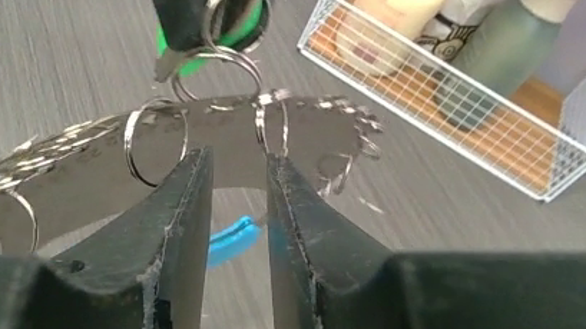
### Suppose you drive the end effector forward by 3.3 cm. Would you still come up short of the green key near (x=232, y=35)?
No.

